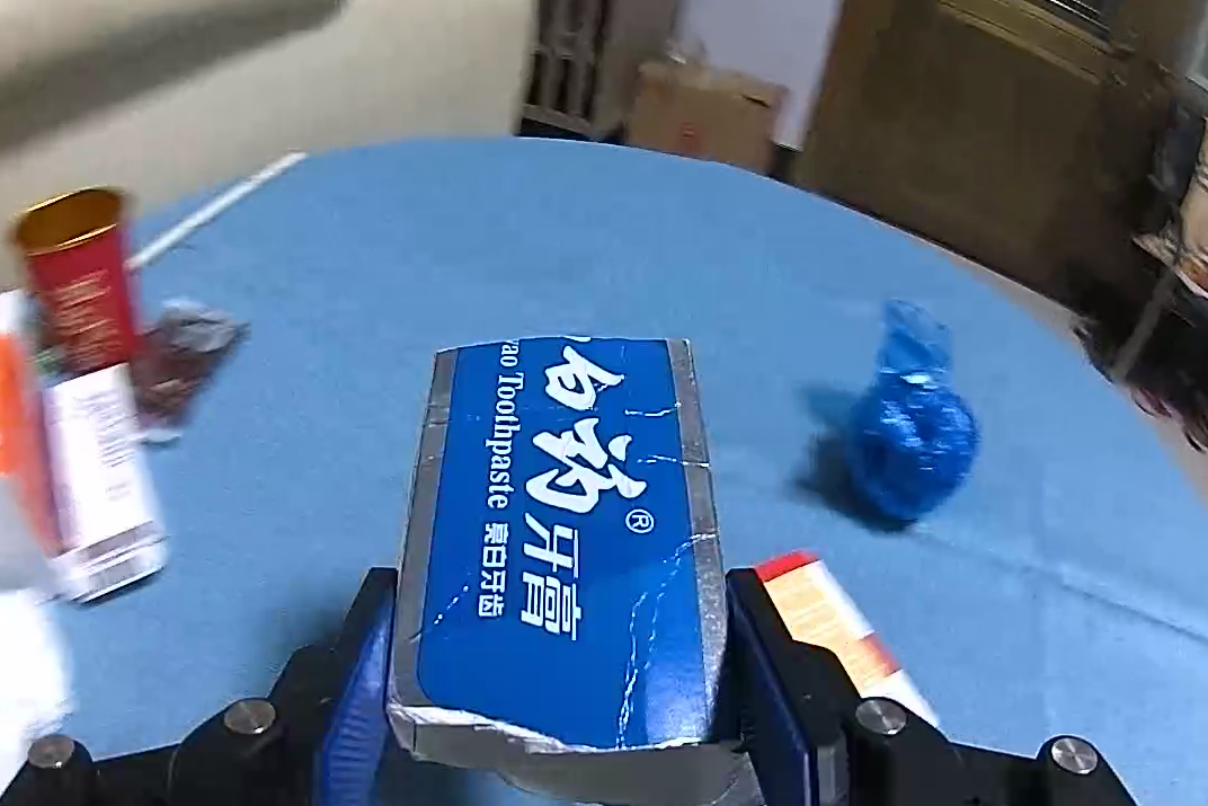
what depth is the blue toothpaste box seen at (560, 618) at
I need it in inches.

4.0 inches

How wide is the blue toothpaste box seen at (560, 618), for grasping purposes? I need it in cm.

5.1 centimeters

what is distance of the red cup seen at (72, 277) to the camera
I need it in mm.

266 millimeters

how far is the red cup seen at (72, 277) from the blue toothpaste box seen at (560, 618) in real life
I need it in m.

0.297 meters

